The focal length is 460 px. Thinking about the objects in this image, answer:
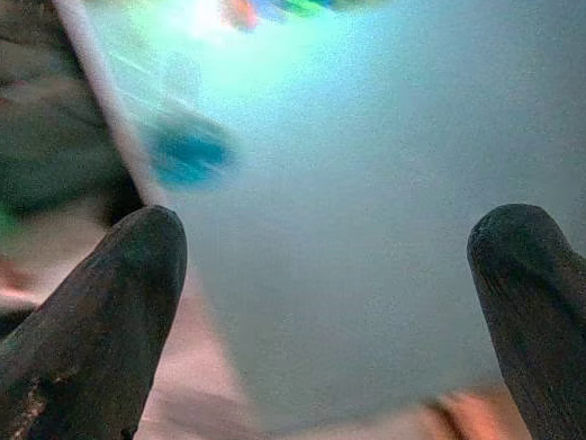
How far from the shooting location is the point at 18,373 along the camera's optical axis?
58mm

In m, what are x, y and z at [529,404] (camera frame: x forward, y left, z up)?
(0.079, -0.041, -0.032)

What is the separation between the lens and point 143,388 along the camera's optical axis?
0.249ft

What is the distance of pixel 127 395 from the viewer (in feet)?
0.233

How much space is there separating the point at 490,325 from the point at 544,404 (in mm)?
22

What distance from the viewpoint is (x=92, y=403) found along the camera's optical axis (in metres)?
0.063

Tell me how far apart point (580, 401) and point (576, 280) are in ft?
0.060

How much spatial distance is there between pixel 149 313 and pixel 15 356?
0.074 feet

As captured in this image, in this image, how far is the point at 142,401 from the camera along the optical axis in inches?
2.96

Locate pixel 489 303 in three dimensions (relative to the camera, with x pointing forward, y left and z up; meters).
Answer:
(0.092, -0.040, -0.017)

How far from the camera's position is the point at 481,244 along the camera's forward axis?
9.4cm

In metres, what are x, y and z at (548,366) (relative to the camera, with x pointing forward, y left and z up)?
(0.072, -0.041, -0.023)

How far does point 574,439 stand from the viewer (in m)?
0.067

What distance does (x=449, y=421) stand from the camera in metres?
0.780

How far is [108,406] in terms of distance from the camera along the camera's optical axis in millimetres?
66
